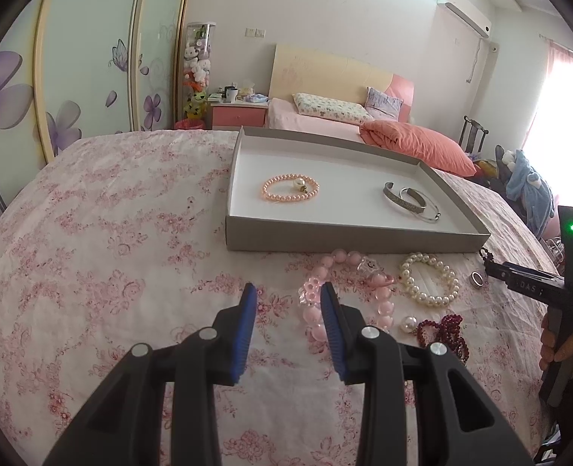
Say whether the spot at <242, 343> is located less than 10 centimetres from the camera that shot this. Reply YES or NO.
YES
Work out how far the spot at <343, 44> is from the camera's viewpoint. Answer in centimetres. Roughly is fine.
157 centimetres
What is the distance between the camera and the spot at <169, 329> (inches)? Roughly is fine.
5 inches
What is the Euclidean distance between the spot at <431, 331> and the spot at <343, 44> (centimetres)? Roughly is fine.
235 centimetres
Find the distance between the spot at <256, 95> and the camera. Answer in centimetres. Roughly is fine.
175 centimetres
